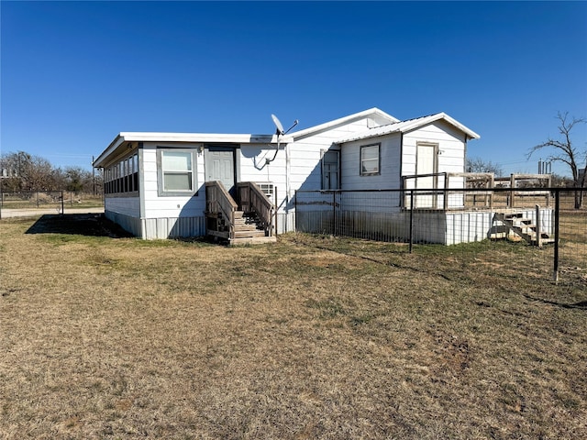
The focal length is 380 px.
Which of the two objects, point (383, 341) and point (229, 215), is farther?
point (229, 215)

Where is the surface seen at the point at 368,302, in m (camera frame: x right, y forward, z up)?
(0.95, 4.87, -1.04)

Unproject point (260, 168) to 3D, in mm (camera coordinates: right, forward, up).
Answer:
(-1043, 12312, 1660)

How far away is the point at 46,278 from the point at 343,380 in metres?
5.48

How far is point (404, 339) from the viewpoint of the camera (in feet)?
12.0

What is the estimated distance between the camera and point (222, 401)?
2.60 meters

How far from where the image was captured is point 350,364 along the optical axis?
3139mm

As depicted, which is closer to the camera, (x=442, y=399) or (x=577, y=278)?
(x=442, y=399)

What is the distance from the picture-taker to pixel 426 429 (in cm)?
229

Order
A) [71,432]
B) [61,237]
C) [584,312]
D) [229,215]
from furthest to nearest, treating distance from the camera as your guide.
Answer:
[61,237], [229,215], [584,312], [71,432]

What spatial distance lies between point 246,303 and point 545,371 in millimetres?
3127

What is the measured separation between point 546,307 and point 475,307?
83 cm

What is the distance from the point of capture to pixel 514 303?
15.6 feet

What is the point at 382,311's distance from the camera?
4.49 meters

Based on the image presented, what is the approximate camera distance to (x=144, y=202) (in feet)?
35.9

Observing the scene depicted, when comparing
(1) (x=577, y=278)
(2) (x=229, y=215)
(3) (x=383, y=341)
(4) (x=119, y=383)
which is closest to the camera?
(4) (x=119, y=383)

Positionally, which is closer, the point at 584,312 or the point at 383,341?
the point at 383,341

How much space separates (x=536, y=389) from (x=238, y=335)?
249 cm

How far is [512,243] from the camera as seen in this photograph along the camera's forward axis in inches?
389

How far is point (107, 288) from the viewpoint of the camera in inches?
220

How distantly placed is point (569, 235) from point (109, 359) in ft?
44.5

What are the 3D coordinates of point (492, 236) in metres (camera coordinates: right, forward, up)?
(5.35, 10.36, -0.43)

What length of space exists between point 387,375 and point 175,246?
25.7 feet
